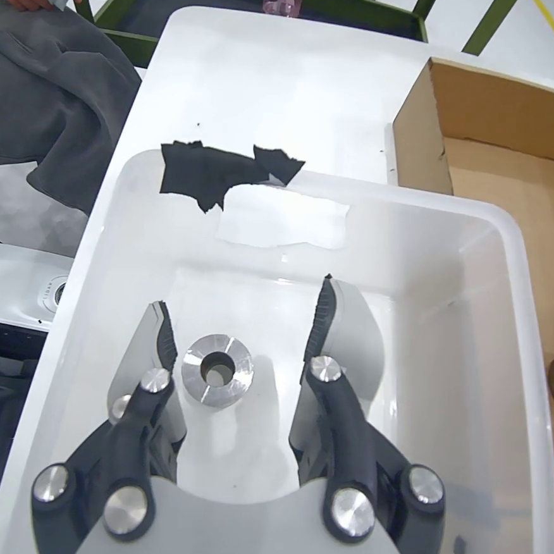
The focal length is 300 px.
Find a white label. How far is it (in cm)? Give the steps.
Pixel: (281, 222)
Opposite edges: (221, 212), (345, 226)
Apparent size = sqrt((345 - 221)^2 + (226 - 212)^2) = 125 px
True size ≈ 7.1 cm
Depth = focal length * true size / apparent size = 300 * 7.1 / 125 = 17.0 cm
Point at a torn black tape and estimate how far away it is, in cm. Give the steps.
Pixel: (211, 169)
Opposite edges: (163, 173), (286, 184)
Apparent size = sqrt((286 - 163)^2 + (184 - 173)^2) = 123 px
True size ≈ 6.2 cm
Depth = focal length * true size / apparent size = 300 * 6.2 / 123 = 15.1 cm
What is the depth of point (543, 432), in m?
0.11
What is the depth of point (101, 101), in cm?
38.2
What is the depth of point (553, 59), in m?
1.54
